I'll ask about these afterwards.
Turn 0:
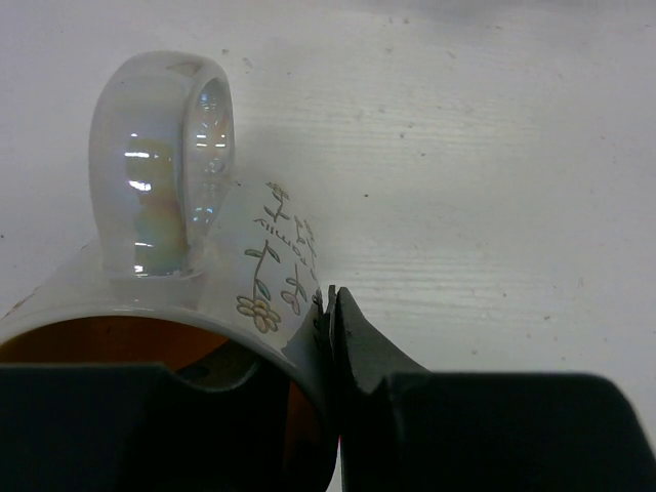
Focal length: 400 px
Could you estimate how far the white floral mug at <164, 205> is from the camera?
~7.8 centimetres

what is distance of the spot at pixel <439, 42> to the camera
~21.2 centimetres

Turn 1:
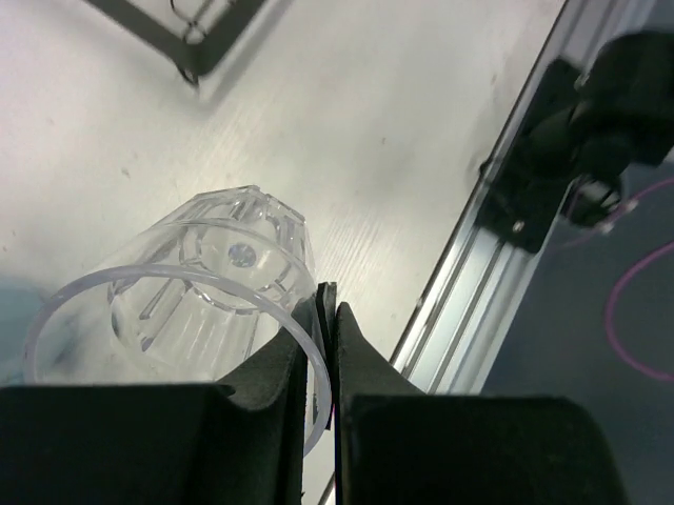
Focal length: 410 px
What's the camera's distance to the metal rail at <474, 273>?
~38.8 centimetres

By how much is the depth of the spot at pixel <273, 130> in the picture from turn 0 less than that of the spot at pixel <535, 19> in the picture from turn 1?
20.8 centimetres

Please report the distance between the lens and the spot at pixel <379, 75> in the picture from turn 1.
~37.7 centimetres

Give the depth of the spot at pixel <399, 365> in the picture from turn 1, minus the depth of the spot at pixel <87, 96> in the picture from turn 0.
16.4 centimetres

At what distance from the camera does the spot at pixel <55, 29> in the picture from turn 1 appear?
~31.4 centimetres

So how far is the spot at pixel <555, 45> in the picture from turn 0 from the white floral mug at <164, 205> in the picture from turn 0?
~23.3 centimetres

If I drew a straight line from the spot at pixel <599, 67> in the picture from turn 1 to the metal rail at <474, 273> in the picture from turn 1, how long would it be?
~18.9 centimetres

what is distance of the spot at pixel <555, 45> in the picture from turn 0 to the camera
~21.8 centimetres

